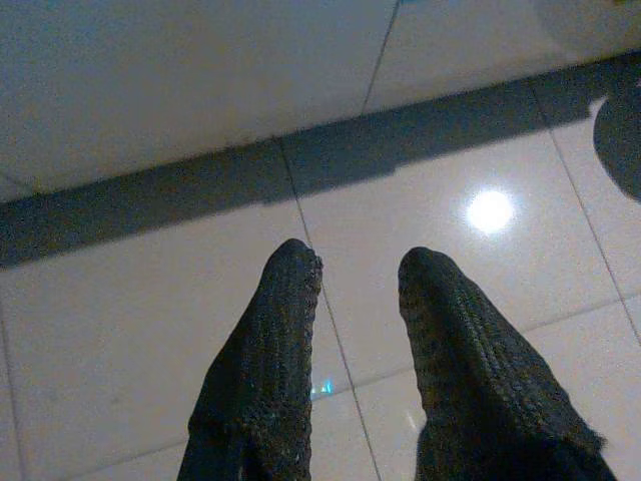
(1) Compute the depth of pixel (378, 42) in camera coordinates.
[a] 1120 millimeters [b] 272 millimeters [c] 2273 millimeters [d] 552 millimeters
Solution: d
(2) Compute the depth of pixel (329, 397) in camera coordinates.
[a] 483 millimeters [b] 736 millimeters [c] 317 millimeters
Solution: b
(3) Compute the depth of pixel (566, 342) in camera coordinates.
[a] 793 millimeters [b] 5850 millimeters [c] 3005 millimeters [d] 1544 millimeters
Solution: a
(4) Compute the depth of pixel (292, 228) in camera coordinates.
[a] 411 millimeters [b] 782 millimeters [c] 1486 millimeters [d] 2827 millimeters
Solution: b
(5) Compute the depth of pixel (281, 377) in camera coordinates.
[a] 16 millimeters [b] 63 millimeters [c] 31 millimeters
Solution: b
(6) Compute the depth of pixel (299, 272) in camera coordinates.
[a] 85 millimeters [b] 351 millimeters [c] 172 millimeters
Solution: a
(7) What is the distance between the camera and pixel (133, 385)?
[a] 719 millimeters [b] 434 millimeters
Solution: a
